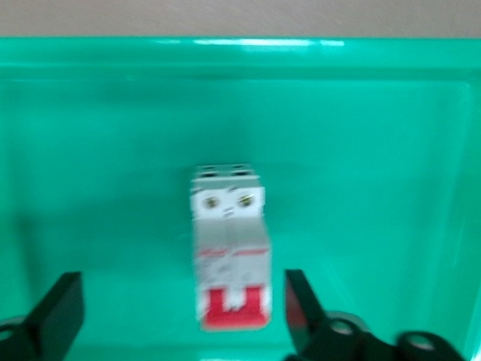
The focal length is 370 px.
The breaker, left or right of the fingertips, and how much (cm)? Around 2.1cm right.
How much does the wrist need to advance for the fingertips to be even with the breaker (cm)? Still 1.3cm.
Would you say the end effector should go up or down, in its camera view, to point directly at the breaker? The answer is up.
